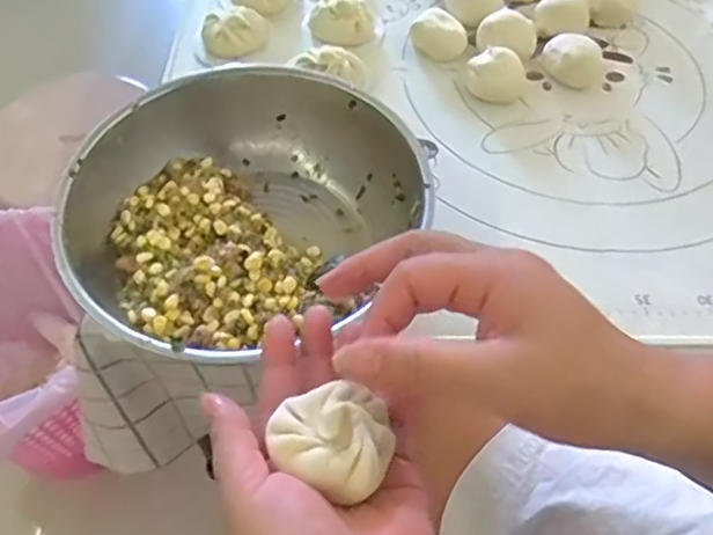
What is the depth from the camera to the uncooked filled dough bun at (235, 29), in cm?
69.0
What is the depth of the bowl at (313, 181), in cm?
52.8
